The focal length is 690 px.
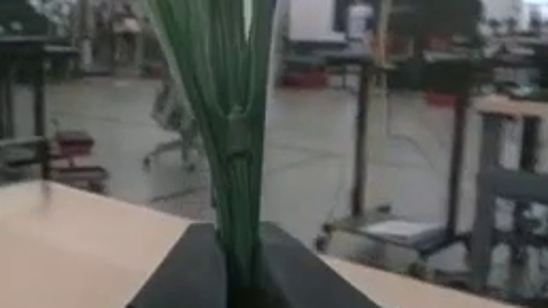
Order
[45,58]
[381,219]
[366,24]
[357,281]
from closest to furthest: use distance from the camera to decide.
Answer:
[357,281] → [366,24] → [381,219] → [45,58]

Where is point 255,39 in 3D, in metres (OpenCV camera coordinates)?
(-0.003, -0.017, 0.100)

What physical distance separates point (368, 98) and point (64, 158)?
7.455 ft

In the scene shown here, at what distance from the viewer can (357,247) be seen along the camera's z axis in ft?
11.34

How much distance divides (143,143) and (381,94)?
2.21 meters

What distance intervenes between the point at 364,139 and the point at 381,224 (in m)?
0.44

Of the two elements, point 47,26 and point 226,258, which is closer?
point 226,258

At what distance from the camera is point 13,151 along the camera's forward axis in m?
4.83

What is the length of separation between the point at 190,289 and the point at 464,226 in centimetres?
353.3

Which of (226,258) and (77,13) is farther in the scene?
(77,13)

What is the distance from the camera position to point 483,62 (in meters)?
3.17

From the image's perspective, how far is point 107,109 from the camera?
5.13 meters

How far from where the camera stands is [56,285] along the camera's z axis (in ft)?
1.01

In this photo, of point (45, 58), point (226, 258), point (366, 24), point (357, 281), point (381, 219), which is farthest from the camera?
point (45, 58)

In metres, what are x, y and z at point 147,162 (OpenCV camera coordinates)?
(-0.941, 0.062, 5.020)

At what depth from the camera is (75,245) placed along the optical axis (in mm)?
367

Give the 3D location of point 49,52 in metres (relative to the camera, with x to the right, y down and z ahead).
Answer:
(-1.667, -0.758, 4.925)

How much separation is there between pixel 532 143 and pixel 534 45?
0.42 m

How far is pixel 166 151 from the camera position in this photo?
519.0 cm

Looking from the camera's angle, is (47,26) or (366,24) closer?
(366,24)

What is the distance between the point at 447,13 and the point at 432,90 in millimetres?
350

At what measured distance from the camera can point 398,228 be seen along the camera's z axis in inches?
139.36

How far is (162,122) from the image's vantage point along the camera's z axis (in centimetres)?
527.1
